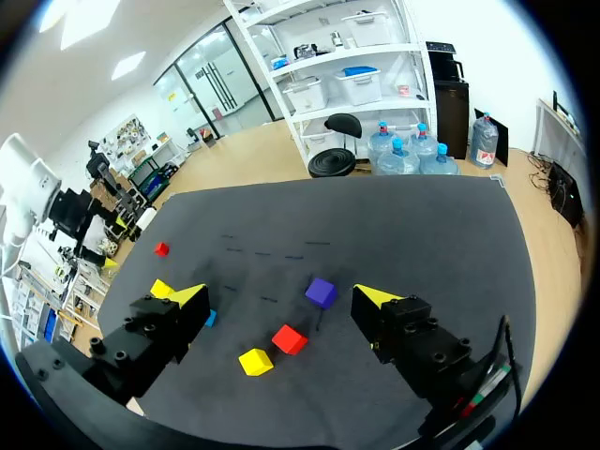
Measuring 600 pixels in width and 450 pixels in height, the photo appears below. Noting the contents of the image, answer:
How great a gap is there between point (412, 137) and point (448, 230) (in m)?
1.037

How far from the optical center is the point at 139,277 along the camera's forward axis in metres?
0.495

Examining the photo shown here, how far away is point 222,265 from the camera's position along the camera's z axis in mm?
393

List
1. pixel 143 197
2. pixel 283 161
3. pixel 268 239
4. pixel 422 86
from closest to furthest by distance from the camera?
pixel 268 239
pixel 422 86
pixel 283 161
pixel 143 197

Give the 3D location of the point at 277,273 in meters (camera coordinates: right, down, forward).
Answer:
(-0.013, 0.096, 0.331)

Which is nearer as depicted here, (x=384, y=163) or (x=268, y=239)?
(x=268, y=239)

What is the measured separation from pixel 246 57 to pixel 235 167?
6.776 ft

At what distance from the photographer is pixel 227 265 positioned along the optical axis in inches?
15.27

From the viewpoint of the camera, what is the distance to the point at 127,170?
3.057 meters

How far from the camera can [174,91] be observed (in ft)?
10.967

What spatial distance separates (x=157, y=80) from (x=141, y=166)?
2.223m

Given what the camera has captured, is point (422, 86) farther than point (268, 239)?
Yes

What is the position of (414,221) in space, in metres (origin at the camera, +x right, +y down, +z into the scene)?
(0.221, 0.007, 0.288)

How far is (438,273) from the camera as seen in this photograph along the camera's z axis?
0.215 meters

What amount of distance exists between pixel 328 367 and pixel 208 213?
50.5 centimetres

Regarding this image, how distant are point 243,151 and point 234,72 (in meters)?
1.652

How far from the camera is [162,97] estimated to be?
349.4 cm

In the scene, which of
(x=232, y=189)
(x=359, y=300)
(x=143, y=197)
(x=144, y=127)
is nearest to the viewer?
(x=359, y=300)

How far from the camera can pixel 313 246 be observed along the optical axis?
1.123 ft

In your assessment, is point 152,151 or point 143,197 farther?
point 152,151

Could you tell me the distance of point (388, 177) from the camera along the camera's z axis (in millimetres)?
377

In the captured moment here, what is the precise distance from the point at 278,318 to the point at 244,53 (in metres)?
3.777

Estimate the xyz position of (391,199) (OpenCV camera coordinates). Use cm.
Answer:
(20.3, -3.5, 34.1)
